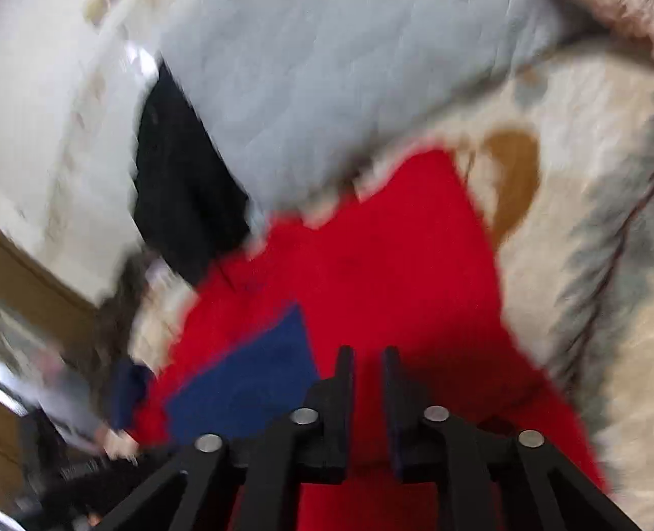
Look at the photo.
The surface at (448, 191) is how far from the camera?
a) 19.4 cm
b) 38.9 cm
a)
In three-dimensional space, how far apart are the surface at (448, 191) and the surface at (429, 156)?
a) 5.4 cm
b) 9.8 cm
a)
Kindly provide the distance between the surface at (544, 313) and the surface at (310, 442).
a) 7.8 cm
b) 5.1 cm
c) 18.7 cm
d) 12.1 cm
d)
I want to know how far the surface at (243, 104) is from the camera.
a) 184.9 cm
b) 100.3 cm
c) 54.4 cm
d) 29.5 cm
d)
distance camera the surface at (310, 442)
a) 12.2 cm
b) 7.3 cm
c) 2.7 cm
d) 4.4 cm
b)
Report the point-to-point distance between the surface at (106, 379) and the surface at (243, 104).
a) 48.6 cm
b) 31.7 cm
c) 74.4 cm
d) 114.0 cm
c)
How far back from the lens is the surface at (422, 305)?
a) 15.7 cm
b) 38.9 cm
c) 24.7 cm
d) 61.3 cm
a)
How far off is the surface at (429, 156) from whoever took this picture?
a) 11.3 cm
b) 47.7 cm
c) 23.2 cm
c)
